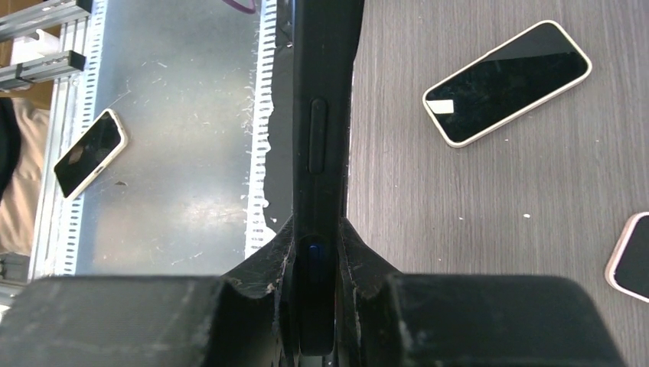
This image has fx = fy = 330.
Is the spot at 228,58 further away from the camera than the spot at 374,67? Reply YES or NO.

YES

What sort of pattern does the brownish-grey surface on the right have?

fine streaks like wood grain

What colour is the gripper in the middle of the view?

The gripper is black.

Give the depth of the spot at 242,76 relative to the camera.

Approx. 476 mm

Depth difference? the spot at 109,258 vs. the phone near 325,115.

Approx. 448 mm

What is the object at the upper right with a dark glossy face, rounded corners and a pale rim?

phone

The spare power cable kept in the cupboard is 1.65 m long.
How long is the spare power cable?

The spare power cable is 1.65 m long.

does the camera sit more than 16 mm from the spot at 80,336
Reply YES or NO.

YES

